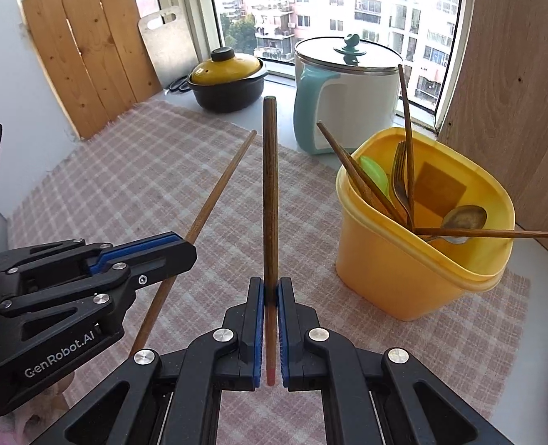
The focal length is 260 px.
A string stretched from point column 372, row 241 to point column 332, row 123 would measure 22.6 cm.
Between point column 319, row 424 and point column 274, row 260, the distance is 19.2 cm.
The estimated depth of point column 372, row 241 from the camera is 16.7 cm.
